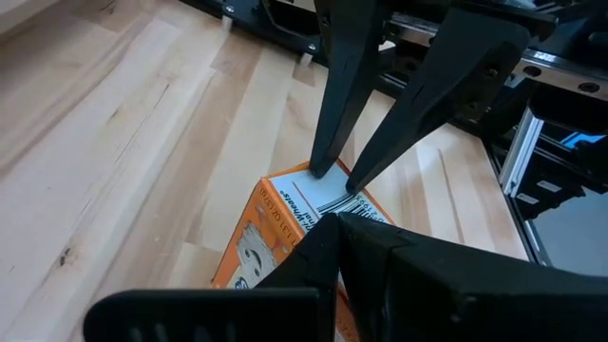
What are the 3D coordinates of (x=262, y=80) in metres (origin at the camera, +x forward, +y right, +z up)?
(0.341, -0.049, 0.103)

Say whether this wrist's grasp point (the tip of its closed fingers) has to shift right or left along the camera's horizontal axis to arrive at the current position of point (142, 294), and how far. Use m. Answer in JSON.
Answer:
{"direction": "left", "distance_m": 0.029}

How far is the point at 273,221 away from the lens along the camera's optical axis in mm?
125

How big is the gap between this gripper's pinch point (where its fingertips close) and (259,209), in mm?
36

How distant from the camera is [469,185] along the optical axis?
0.40m

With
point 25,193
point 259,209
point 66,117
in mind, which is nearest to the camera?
point 259,209

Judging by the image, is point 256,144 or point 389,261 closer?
point 389,261

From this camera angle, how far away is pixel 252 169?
0.886 feet

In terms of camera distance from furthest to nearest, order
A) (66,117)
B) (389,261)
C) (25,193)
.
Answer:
(66,117) → (25,193) → (389,261)

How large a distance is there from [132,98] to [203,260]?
150 millimetres

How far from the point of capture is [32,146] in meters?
0.20

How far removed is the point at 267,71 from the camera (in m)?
0.35

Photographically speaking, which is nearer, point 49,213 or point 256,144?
point 49,213

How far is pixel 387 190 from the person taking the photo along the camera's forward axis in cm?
33.2

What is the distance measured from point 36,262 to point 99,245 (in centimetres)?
2.9

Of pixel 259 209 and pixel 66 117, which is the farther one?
pixel 66 117

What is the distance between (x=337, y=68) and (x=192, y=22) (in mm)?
260

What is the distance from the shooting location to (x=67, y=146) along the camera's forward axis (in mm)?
210

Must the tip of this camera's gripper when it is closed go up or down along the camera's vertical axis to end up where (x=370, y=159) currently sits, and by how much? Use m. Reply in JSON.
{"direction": "up", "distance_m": 0.026}

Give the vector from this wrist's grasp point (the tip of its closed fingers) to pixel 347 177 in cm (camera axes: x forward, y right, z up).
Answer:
(3.9, 0.9, 1.7)

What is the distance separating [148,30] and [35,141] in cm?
16.0

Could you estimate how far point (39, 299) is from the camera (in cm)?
16.0

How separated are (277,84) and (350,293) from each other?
29.9 centimetres

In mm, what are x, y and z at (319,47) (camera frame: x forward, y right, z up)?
(398, 17, 164)

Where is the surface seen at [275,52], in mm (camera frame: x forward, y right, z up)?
(382, -38, 150)

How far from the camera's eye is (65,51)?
0.25 m

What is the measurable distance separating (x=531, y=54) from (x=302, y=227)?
12.6 cm
